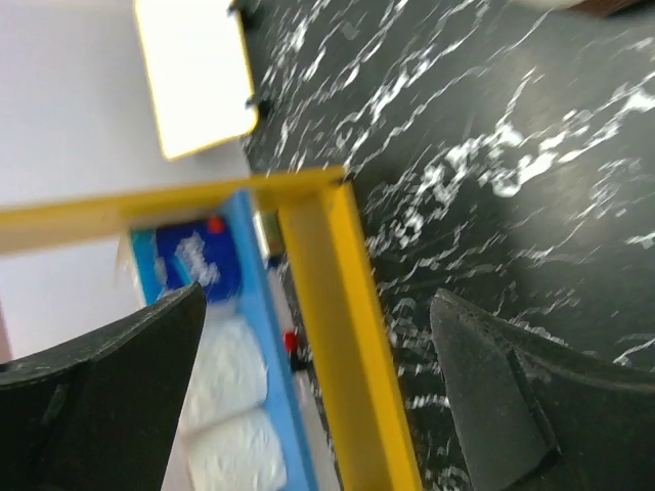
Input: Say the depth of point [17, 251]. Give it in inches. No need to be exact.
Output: about 17 in
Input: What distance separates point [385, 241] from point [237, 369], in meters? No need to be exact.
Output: about 0.22 m
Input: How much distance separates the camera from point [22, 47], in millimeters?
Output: about 671 mm
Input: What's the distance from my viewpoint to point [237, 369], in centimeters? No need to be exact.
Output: about 44 cm
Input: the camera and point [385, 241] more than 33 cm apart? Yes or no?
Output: yes
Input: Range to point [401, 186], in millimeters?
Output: about 416 mm
